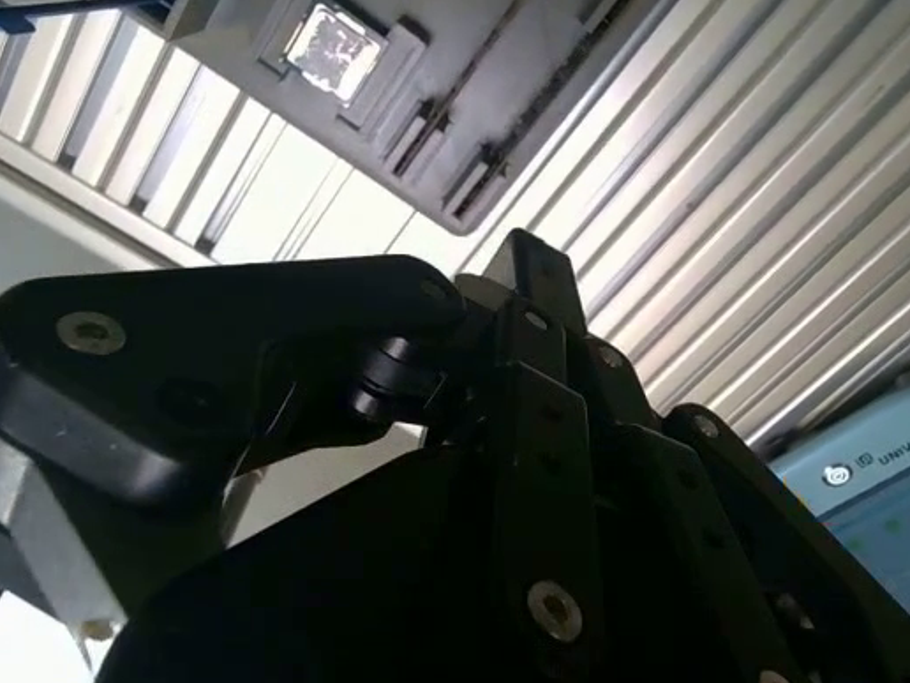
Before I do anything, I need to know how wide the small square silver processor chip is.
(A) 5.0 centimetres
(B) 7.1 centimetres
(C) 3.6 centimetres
(C) 3.6 centimetres
